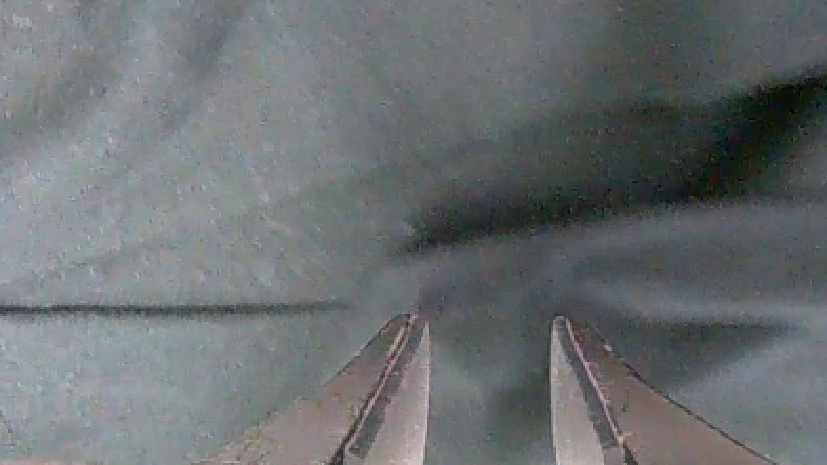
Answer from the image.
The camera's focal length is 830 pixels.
- Estimate the left/right move needed to align the gripper with the fabric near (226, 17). (Unit: millimeters)
= left: 47
- How far does the hand need to go straight ahead to be even with the fabric? (Unit: millimeters)
= 42
